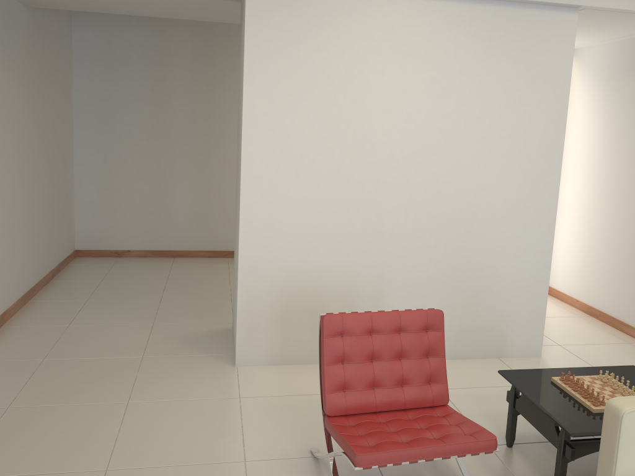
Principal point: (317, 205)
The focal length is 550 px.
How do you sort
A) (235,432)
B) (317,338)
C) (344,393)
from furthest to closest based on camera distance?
1. (317,338)
2. (235,432)
3. (344,393)

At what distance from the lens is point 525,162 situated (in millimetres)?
4241

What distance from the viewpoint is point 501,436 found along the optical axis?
3277mm

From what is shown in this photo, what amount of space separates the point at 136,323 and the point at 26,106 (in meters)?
2.29

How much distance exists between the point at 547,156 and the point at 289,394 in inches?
104

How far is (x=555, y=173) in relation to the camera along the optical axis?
430 cm

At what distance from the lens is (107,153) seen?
6.95 metres

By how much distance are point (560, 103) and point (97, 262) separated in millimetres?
5508

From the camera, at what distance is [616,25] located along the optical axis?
468 cm

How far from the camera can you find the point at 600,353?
465cm

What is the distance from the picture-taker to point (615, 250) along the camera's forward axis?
17.5 feet

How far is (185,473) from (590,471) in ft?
7.07

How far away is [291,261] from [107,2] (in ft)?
9.08

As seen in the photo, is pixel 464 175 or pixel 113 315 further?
pixel 113 315

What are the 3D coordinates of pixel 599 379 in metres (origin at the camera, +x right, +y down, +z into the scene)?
(1.60, 0.98, 3.10)

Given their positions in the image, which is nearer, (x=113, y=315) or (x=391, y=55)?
(x=391, y=55)

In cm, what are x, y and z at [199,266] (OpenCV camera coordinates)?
(-148, 77, 686)

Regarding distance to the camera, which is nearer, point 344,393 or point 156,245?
point 344,393

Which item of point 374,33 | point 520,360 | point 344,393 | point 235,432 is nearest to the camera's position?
point 344,393

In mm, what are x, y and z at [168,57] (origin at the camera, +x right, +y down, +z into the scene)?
(-1871, -1861, 6916)

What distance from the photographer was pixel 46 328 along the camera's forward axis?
4.62m

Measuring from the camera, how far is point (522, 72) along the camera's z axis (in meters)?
4.13

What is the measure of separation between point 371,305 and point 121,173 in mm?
4225
